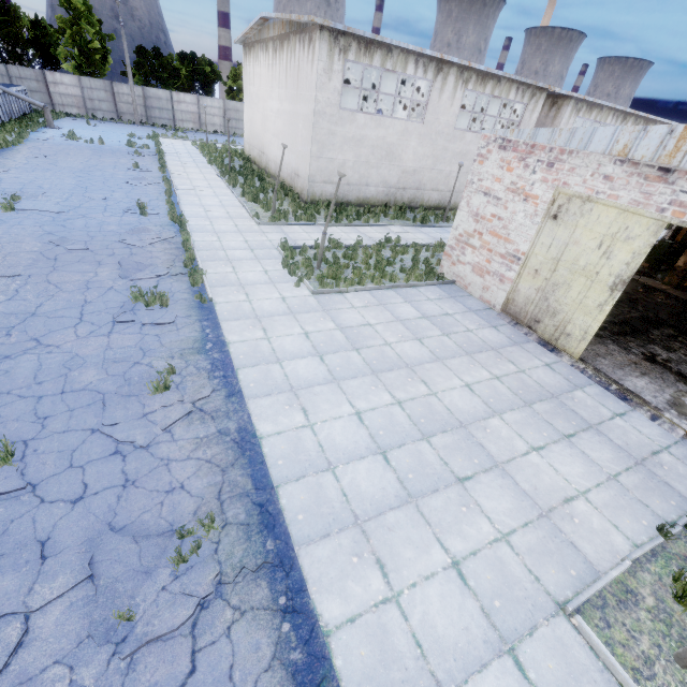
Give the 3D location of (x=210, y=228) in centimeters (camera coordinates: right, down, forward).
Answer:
(-566, -492, 1466)

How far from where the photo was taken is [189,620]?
3.90 metres

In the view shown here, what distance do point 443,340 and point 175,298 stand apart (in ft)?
25.0

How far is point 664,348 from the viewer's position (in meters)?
11.2

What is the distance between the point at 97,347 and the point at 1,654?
5370 mm

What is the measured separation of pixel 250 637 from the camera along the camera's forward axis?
3859 mm

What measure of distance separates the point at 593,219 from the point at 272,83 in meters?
22.4

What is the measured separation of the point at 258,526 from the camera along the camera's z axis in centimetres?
481

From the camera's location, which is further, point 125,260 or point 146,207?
point 146,207

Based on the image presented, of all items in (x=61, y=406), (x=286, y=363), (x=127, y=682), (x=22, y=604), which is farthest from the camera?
(x=286, y=363)

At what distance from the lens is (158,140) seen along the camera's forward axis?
96.9 ft

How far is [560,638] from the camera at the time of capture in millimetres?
4281

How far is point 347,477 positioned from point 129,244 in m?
11.3

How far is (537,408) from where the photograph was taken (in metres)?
7.91

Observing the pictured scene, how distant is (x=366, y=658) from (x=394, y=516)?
174 cm

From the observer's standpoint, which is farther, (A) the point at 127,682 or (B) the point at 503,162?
(B) the point at 503,162

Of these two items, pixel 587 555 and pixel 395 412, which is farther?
pixel 395 412

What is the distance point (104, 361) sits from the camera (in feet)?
23.4

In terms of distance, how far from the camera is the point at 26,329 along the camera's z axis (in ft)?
24.9

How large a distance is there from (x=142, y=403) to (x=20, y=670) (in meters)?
3.69

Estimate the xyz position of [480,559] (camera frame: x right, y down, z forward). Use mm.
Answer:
(1961, 3099, 4922)

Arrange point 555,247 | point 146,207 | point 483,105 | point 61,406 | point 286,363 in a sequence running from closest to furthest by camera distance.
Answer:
point 61,406 < point 286,363 < point 555,247 < point 146,207 < point 483,105

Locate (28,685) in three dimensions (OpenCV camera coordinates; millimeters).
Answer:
(-3051, 3311, 3326)
